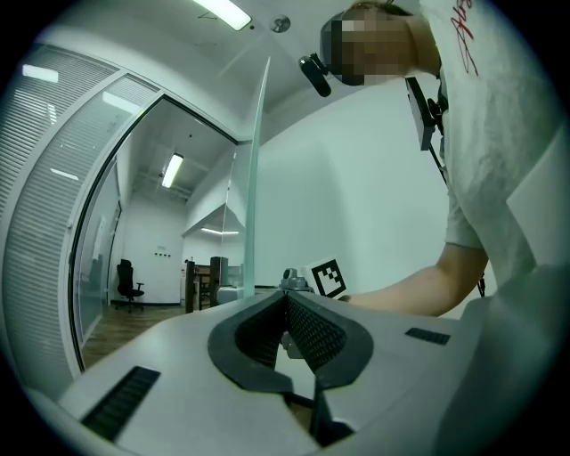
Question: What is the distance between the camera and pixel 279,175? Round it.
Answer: 111 centimeters.

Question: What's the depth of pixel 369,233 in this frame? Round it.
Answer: 64 centimeters.

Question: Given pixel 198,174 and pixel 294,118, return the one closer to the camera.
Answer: Pixel 294,118.

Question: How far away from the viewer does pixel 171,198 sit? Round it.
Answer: 329 centimeters.

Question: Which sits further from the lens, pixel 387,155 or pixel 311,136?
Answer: Pixel 311,136.

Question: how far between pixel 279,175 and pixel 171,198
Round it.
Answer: 402 centimeters.

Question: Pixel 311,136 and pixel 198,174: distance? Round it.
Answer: 328 centimeters.

